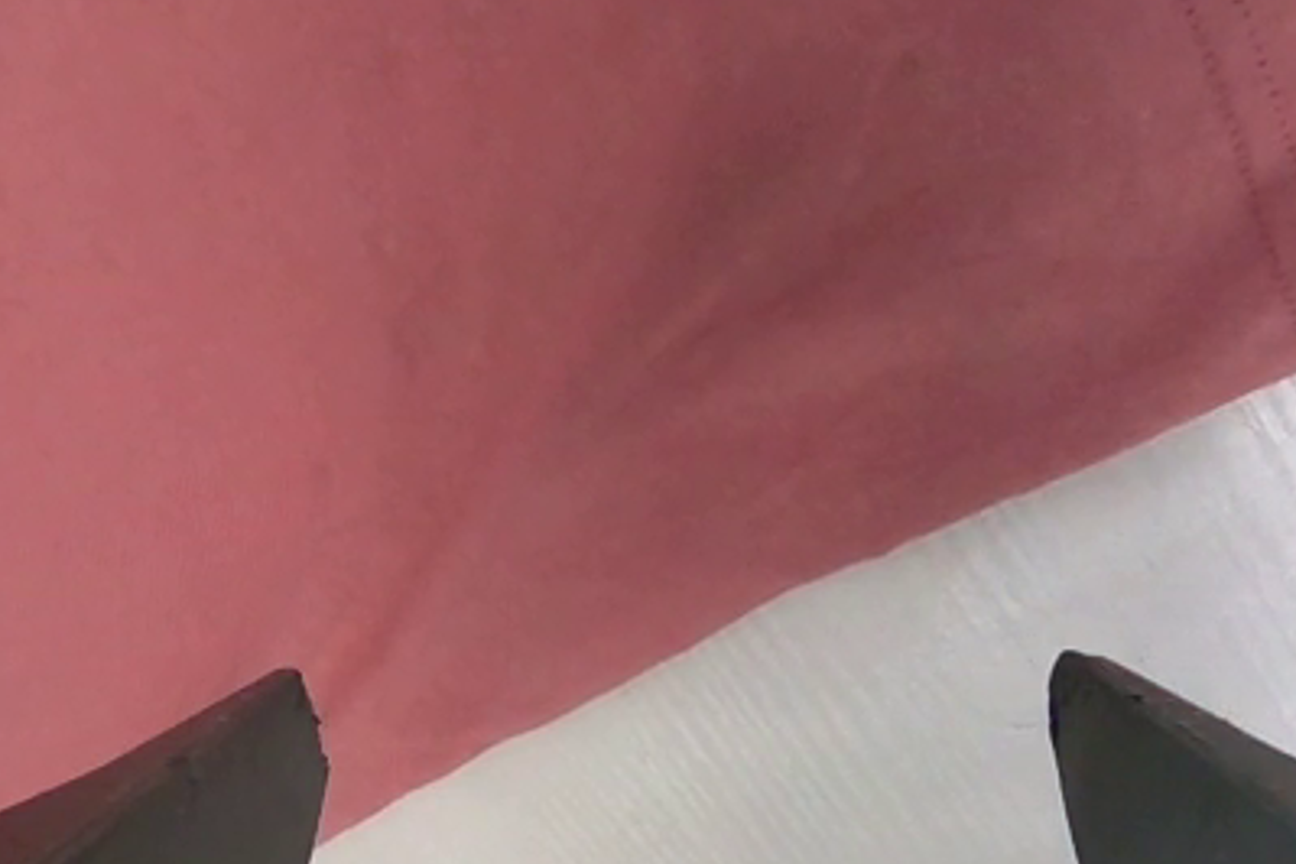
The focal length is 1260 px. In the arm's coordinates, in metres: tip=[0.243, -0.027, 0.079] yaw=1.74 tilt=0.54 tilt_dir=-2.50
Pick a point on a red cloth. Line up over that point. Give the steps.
Red cloth: pixel (404, 219)
Spot straight below the gripper: (821, 476)
Gap right in the picture: about -0.075 m
Gap up in the picture: about 0.040 m
Picture right, in the arm's axes = (cos(yaw), sin(yaw)) = (cos(1.74), sin(1.74)) = (-0.168, 0.986)
Picture up, in the arm's axes = (-sin(yaw), cos(yaw)) = (-0.986, -0.168)
Move = gap right * picture right + gap up * picture up = -0.075 * (-0.168, 0.986) + 0.040 * (-0.986, -0.168) = (-0.027, -0.081) m
Goal = tip + move = (0.243, -0.027) + (-0.027, -0.081) = (0.216, -0.108) m
Distance to move = sqrt((-0.027)^2 + (-0.081)^2) = 0.085 m
Lined up to begin with (within 0.02 m)? 0.085 >= 0.02, so no
